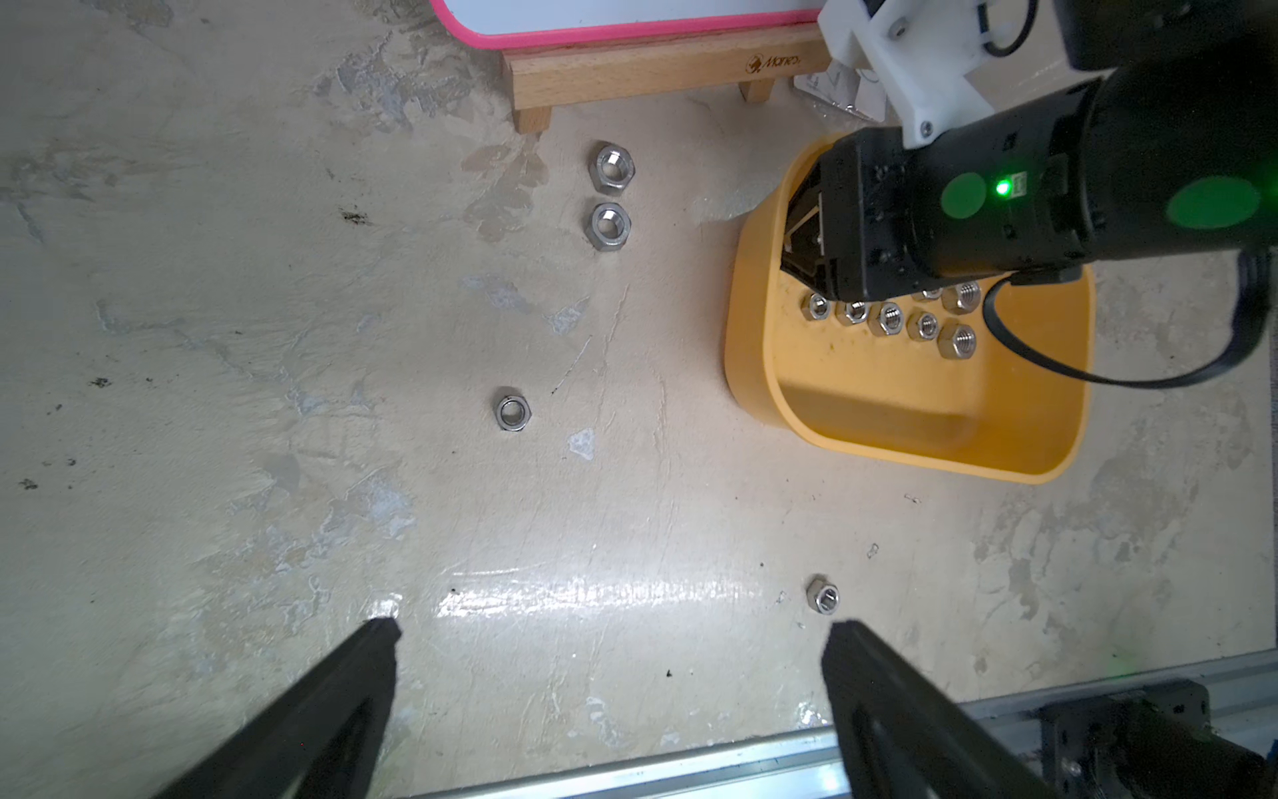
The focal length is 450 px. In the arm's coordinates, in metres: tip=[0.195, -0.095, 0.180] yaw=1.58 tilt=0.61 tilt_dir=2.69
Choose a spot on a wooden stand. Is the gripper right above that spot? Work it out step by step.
Wooden stand: pixel (552, 76)
Going straight down, the gripper lands at: (532, 503)
Gap right in the picture ≈ 0.000 m
Gap up in the picture ≈ 0.194 m
Picture right, in the arm's axes = (cos(yaw), sin(yaw)) = (cos(1.58), sin(1.58)) = (-0.009, 1.000)
Picture up, in the arm's axes = (-sin(yaw), cos(yaw)) = (-1.000, -0.009)
Move = gap right · picture right + gap up · picture up = 0.000 · (-0.009, 1.000) + 0.194 · (-1.000, -0.009) = (-0.194, -0.002) m
Goal = tip + move = (0.195, -0.095) + (-0.194, -0.002) = (0.001, -0.097) m
Length of the move = √((-0.194)² + (-0.002)²) = 0.194 m
Lined up (within 0.02 m)? 0.194 ≥ 0.02, so no
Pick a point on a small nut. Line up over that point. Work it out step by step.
Small nut: pixel (889, 328)
Going straight down, the gripper lands at: (532, 503)
Gap right in the picture ≈ 0.246 m
Gap up in the picture ≈ 0.105 m
Picture right, in the arm's axes = (cos(yaw), sin(yaw)) = (cos(1.58), sin(1.58)) = (-0.009, 1.000)
Picture up, in the arm's axes = (-sin(yaw), cos(yaw)) = (-1.000, -0.009)
Move = gap right · picture right + gap up · picture up = 0.246 · (-0.009, 1.000) + 0.105 · (-1.000, -0.009) = (-0.107, 0.245) m
Goal = tip + move = (0.195, -0.095) + (-0.107, 0.245) = (0.088, 0.150) m
Length of the move = √((-0.107)² + 0.245²) = 0.267 m
Lined up already (within 0.02 m)? 0.267 ≥ 0.02, so no
